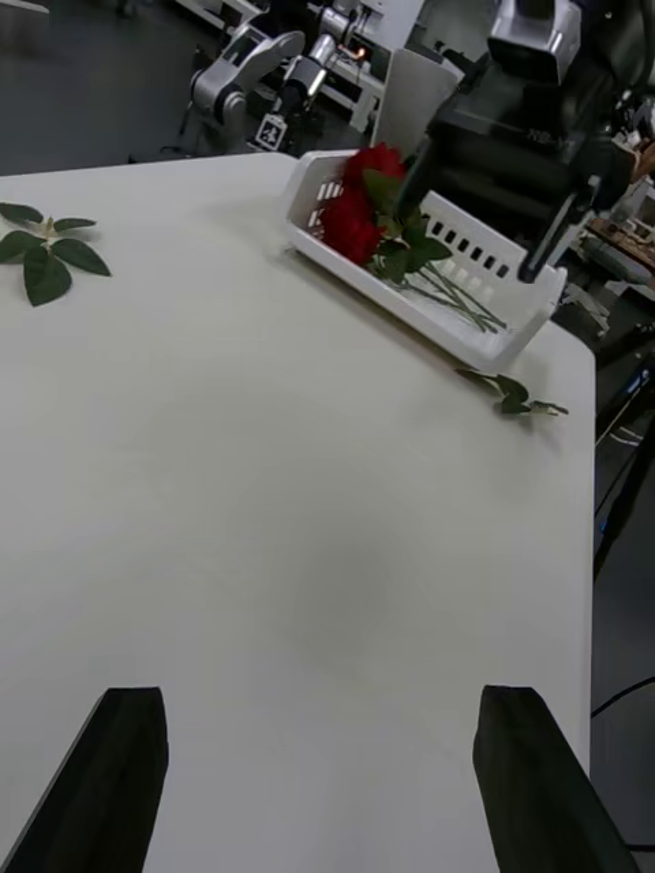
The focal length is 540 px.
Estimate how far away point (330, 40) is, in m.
1.892
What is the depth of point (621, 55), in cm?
32.7
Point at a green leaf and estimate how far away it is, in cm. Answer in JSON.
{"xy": [75, 253], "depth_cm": 50.9}
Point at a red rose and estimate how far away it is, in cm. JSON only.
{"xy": [348, 223], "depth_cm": 70.3}
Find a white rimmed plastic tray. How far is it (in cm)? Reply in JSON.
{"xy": [481, 262], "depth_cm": 85.1}
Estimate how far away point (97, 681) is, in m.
0.268
